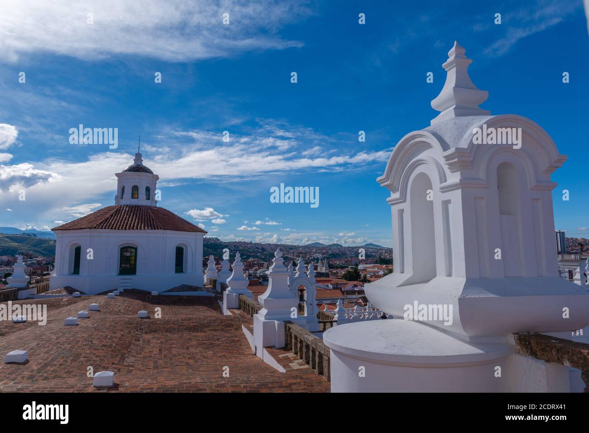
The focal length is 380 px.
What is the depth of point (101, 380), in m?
5.50
